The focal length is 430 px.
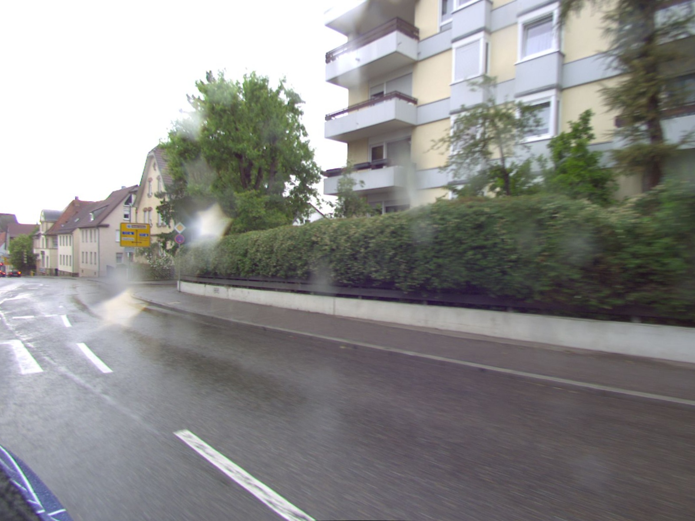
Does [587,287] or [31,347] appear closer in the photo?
[587,287]

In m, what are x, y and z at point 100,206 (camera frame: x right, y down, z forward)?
(-40.66, -8.67, 73.12)

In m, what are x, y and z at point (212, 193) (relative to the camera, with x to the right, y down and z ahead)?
(-6.39, -3.06, 20.81)

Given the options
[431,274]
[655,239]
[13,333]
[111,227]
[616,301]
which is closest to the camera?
[655,239]

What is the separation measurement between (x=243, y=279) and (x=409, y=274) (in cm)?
801

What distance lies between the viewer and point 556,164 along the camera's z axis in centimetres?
1208

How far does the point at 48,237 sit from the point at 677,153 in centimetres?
9395

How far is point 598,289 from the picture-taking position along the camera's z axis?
21.2 feet

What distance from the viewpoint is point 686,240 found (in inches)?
218

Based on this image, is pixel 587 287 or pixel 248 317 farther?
pixel 248 317

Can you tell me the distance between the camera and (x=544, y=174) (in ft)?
44.8

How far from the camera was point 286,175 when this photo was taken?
2273 centimetres

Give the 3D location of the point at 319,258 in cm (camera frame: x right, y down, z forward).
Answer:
(-72, -6, 1133)

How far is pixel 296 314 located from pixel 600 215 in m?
8.35

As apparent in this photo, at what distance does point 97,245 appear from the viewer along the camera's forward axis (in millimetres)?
59005

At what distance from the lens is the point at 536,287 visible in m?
6.96

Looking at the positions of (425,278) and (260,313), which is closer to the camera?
(425,278)

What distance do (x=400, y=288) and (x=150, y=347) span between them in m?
36.4

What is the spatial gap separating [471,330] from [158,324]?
338 inches

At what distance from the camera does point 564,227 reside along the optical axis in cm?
660

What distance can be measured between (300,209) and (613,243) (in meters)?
18.6

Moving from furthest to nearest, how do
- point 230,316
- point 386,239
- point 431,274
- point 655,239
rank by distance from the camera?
point 230,316 → point 386,239 → point 431,274 → point 655,239

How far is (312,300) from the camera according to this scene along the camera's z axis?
39.5 feet
